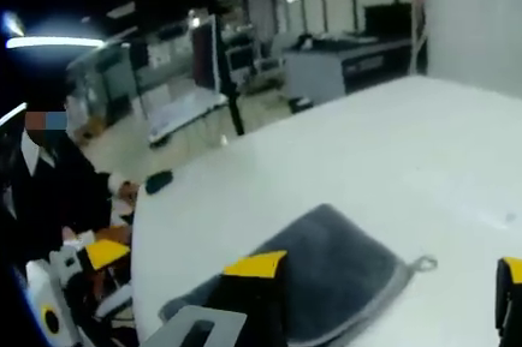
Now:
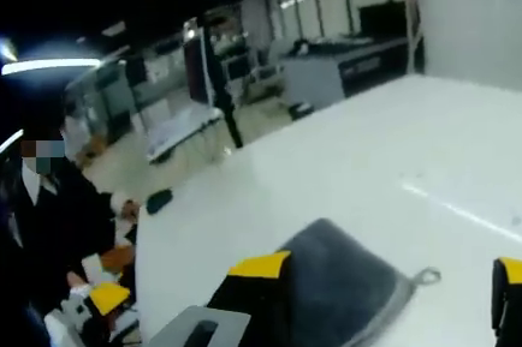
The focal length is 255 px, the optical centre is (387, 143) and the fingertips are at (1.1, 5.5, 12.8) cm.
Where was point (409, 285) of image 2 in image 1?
[408, 271]
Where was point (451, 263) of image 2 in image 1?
[448, 251]
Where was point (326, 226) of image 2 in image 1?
[328, 211]
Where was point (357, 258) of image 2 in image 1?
[358, 243]
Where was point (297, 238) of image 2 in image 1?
[299, 221]
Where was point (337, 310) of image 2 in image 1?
[335, 292]
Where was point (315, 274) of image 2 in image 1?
[315, 257]
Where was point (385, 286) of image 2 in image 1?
[384, 271]
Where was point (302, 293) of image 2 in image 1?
[300, 276]
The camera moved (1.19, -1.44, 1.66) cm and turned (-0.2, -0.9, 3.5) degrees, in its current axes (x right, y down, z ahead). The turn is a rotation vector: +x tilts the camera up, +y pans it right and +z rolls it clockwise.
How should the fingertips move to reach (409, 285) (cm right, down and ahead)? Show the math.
In image 1: (408, 271)
Lens distortion: too large to triangulate
Estimated depth ≈ 27.7 cm
Right of the camera ≈ 2.7 cm
Down from the camera ≈ 17.5 cm
From the fingertips = (right, down, depth) − fingertips = (2.7, 17.5, 27.7) − (1.1, 5.5, 12.8) = (1.6, 12.0, 14.9) cm
Would closing now pinch that exact spot? no
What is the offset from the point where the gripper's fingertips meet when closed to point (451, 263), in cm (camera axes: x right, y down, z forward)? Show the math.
In image 1: (448, 251)
Lens distortion: too large to triangulate
Estimated depth ≈ 30.2 cm
Right of the camera ≈ 8.4 cm
Down from the camera ≈ 15.9 cm
From the fingertips = (right, down, depth) − fingertips = (8.4, 15.9, 30.2) − (1.1, 5.5, 12.8) = (7.3, 10.4, 17.4) cm
Would closing now pinch that exact spot? no
